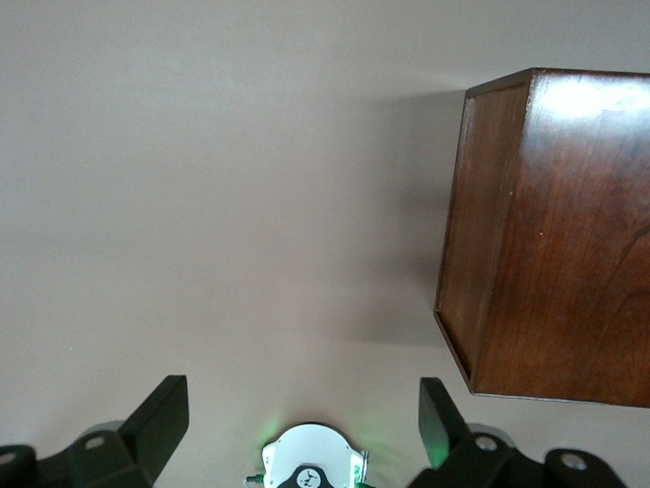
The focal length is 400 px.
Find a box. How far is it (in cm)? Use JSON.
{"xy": [548, 234], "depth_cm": 39.0}
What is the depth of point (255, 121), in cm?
57.7
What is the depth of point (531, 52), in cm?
53.3
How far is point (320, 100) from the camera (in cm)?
56.4
